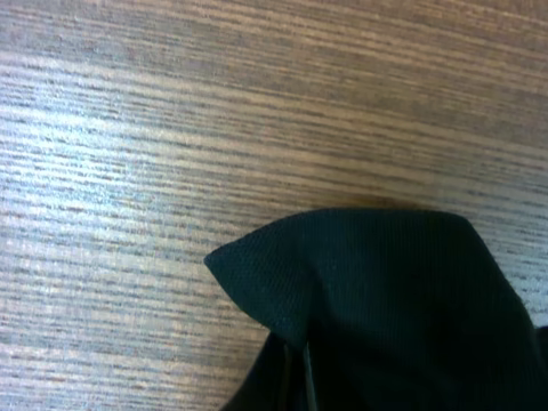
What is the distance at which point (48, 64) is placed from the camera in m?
0.096

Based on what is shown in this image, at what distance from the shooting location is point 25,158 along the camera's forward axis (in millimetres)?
97

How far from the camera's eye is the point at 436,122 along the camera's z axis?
3.87 inches

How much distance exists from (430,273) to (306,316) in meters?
0.035

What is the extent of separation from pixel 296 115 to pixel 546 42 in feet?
0.244

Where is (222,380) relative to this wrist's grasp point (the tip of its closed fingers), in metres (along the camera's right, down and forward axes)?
(-0.020, 0.013, 0.005)

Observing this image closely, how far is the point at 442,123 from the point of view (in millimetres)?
98

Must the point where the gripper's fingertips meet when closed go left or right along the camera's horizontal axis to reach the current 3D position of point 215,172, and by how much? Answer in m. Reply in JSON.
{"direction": "left", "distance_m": 0.022}

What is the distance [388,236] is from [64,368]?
0.090 meters

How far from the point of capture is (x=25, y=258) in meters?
0.098

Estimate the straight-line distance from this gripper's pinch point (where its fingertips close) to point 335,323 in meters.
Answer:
0.010

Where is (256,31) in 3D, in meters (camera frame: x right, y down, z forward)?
(-0.004, -0.045, 0.097)

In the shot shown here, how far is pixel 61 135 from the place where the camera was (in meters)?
0.097

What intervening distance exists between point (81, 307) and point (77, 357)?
1.3 cm

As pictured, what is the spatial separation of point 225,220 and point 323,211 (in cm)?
2.6

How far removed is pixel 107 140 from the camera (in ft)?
0.318

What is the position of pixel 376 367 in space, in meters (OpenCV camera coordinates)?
(0.028, 0.044, 0.099)

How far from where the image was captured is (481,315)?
0.319 feet

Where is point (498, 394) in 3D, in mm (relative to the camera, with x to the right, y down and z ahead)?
(63, 54, 99)

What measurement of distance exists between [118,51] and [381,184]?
7.6 cm

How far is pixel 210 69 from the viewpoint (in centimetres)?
9.7
